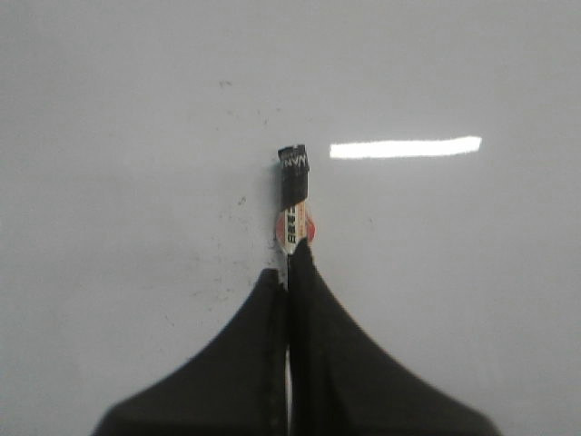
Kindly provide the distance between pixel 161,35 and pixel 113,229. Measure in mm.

Approximately 153 millimeters

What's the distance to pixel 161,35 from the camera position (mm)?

Approximately 339 millimeters

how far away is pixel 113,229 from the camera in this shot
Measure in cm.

Approximately 35.1 centimeters

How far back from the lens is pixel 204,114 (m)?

Approximately 0.343 meters

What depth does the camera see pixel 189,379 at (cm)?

Approximately 6.9 centimeters

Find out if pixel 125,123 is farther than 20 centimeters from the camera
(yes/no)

Yes

